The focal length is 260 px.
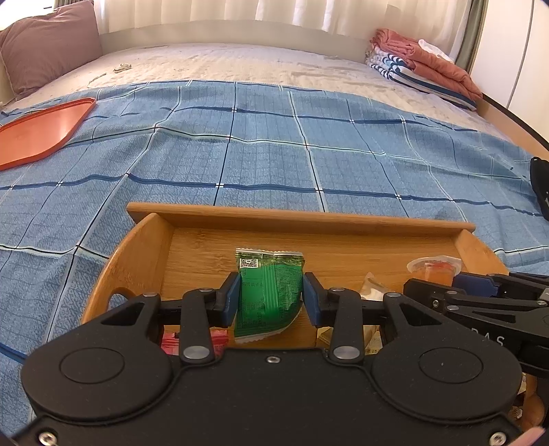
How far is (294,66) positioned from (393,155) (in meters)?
0.636

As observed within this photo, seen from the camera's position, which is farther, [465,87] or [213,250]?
[465,87]

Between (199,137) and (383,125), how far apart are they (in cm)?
33.6

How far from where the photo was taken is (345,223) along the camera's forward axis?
0.717 feet

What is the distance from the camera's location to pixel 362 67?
106.9 centimetres

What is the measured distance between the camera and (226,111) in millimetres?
399

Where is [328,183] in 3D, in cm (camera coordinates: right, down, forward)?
(6.4, -3.9, 29.6)

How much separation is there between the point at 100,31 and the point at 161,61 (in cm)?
74.8

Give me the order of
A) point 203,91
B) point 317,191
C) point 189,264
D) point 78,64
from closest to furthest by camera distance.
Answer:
point 189,264, point 317,191, point 203,91, point 78,64

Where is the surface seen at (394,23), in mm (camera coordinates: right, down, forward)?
(682, -1093, 1021)

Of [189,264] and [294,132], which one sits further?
[294,132]

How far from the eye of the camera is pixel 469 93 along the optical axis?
2.914 feet

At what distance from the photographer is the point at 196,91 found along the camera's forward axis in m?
0.436

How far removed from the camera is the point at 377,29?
1056 mm

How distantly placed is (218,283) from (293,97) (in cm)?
41.4

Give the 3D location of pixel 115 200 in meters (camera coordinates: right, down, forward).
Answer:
(-0.153, -0.015, 0.214)

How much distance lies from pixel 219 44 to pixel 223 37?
6.6cm

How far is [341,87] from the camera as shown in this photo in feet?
2.193

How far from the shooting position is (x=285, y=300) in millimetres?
140

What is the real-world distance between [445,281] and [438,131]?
39.9cm

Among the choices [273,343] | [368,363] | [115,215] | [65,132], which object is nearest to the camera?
[368,363]

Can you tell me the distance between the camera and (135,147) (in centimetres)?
28.6

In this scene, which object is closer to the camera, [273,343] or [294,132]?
[273,343]
